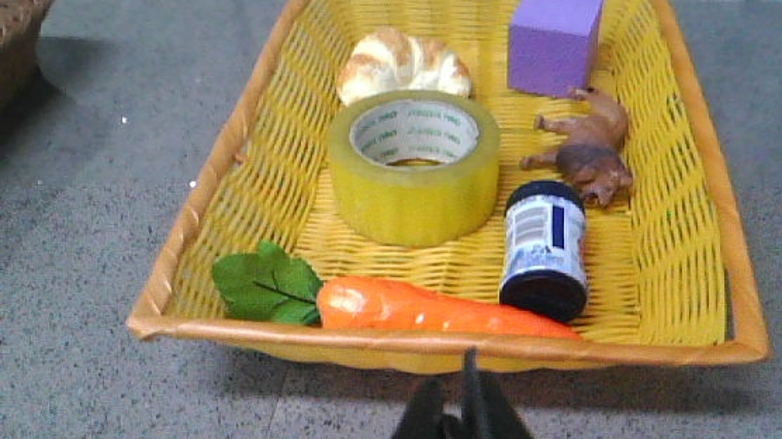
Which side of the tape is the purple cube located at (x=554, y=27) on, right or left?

right

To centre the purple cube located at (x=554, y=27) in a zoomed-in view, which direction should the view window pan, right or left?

right

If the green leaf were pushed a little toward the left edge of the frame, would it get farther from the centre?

yes

